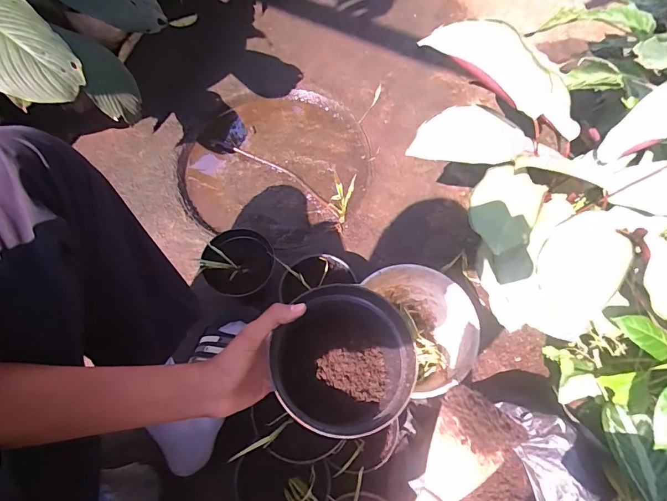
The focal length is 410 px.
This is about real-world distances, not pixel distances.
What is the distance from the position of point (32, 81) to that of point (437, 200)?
0.74 m

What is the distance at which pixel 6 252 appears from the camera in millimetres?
370

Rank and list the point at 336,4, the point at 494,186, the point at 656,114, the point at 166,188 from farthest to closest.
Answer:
the point at 336,4 → the point at 166,188 → the point at 656,114 → the point at 494,186

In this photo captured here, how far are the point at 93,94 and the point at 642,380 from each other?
1.05 m

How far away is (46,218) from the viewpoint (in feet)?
1.22

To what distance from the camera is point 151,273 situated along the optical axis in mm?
511

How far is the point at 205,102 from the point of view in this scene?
1.02m

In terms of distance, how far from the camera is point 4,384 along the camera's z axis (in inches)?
14.14

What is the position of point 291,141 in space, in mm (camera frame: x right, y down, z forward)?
(-105, -272, 1014)

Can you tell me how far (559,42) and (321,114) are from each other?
0.74 m

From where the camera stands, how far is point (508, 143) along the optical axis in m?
0.60

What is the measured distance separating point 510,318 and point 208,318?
0.50m

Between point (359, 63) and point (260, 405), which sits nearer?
point (260, 405)

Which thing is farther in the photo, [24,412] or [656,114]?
[656,114]

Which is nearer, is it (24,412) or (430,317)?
(24,412)

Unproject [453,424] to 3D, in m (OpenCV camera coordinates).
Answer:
(0.113, 0.164, 0.382)

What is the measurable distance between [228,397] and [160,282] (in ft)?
0.64

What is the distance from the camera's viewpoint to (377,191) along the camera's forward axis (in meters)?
0.94

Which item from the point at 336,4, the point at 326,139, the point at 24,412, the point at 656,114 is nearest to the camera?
the point at 24,412

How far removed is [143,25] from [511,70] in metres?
0.70

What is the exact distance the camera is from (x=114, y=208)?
478 millimetres

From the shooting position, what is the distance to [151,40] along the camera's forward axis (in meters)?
1.14

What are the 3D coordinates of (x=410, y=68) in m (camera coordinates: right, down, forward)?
(0.209, -0.490, 1.099)
